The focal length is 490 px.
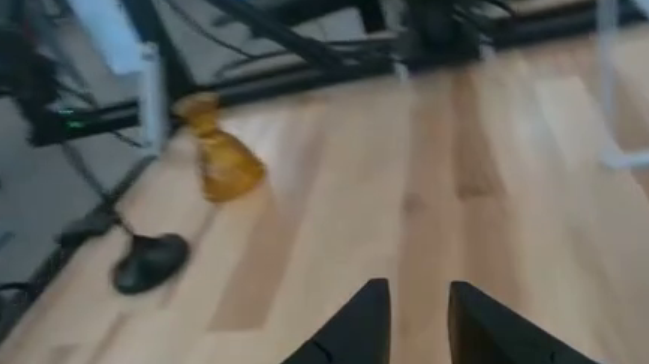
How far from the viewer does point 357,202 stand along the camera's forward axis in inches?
16.07

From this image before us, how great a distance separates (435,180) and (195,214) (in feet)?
0.758

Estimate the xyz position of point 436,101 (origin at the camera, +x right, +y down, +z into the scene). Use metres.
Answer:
(0.121, -0.086, 0.517)

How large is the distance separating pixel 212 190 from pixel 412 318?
269 millimetres

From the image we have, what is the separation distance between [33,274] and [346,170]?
0.302 metres

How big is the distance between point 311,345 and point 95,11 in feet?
13.657

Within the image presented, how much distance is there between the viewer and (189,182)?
542 millimetres

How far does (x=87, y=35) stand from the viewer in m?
3.802

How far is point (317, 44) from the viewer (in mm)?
646

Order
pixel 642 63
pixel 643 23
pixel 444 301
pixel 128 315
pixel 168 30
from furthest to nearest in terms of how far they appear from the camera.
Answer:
pixel 168 30
pixel 643 23
pixel 642 63
pixel 128 315
pixel 444 301

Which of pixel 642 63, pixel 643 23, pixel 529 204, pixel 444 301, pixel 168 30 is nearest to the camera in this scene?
pixel 444 301

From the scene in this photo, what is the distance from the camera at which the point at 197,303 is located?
368mm

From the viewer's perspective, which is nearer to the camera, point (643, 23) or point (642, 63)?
point (642, 63)

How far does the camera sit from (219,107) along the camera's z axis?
2.302 feet

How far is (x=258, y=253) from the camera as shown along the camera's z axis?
395 mm

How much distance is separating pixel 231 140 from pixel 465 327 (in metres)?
0.430

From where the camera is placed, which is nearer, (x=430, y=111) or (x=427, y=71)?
(x=430, y=111)

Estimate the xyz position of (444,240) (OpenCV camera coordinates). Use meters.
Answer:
(0.085, 0.041, 0.337)

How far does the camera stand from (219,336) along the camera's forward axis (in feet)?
1.087

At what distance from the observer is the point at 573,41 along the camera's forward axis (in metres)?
0.531

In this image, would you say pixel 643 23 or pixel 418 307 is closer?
pixel 418 307

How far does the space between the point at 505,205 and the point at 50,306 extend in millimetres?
384

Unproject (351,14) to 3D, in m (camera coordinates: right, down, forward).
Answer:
(0.053, -0.312, 0.930)
